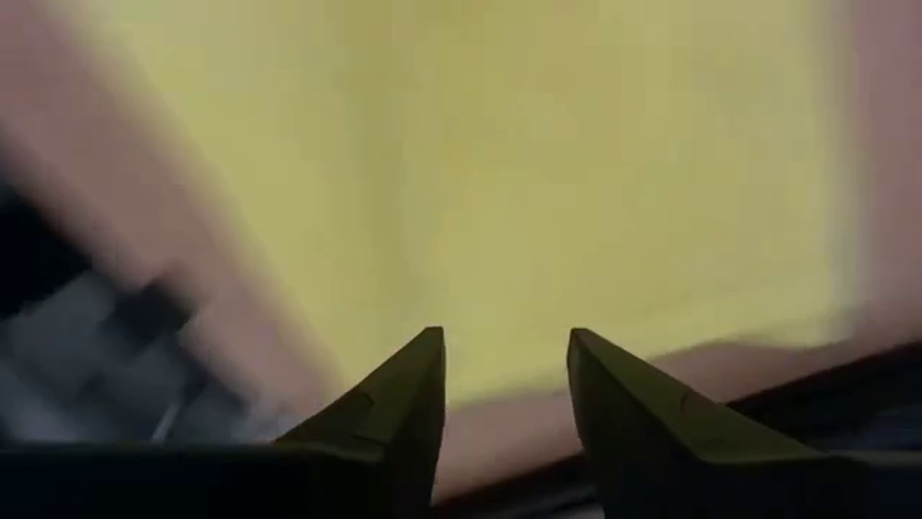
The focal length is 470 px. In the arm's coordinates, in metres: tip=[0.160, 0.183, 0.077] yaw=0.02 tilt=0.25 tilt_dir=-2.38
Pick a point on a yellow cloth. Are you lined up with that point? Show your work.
Yellow cloth: at (513, 170)
Going straight down, the gripper lands at: (532, 198)
Error right in the picture ≈ -0.008 m
Error up in the picture ≈ 0.011 m
Picture right, in the arm's axes = (cos(yaw), sin(yaw)) = (cos(0.02), sin(0.02)) = (1.000, 0.020)
Picture up, in the arm's axes = (-sin(yaw), cos(yaw)) = (-0.020, 1.000)
Move = error right · picture right + error up · picture up = -0.008 · (1.000, 0.020) + 0.011 · (-0.020, 1.000) = (-0.008, 0.011) m
Goal = tip + move = (0.160, 0.183) + (-0.008, 0.011) = (0.152, 0.194) m
Length of the move = √((-0.008)² + 0.011²) = 0.014 m
Lined up (within 0.02 m)? 0.014 < 0.02, so yes
